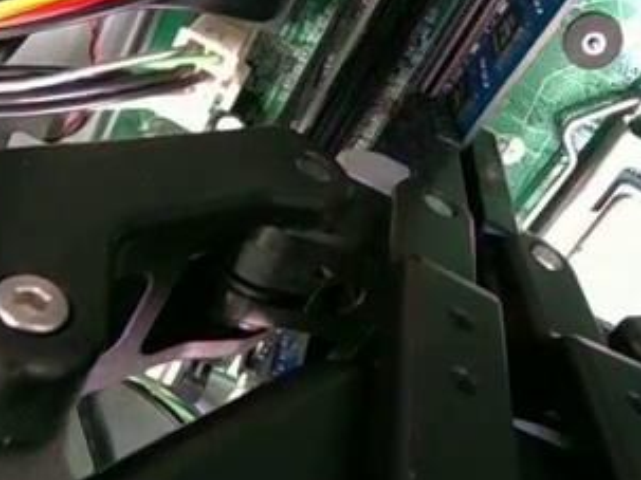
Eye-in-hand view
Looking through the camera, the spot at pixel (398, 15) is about 16 centimeters away.
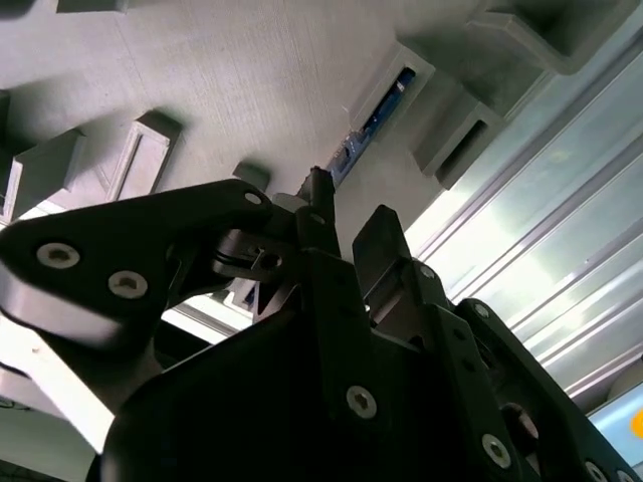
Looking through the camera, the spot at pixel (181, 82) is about 17 centimeters away.
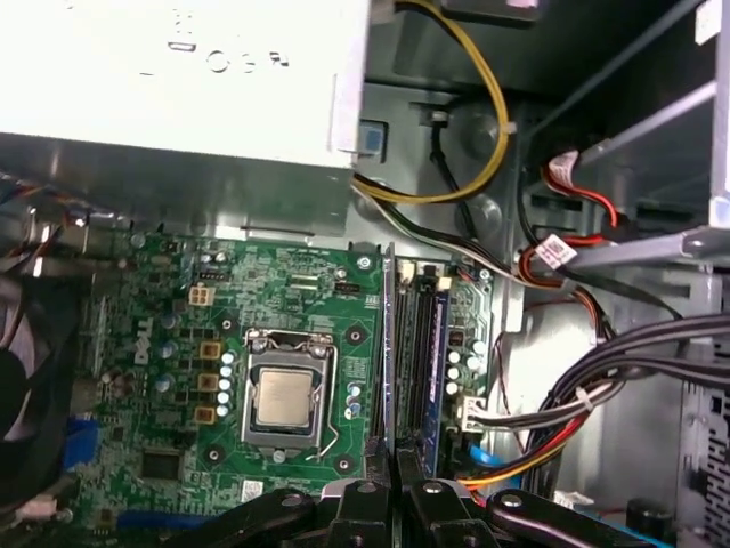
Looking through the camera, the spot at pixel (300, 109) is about 13 centimeters away.
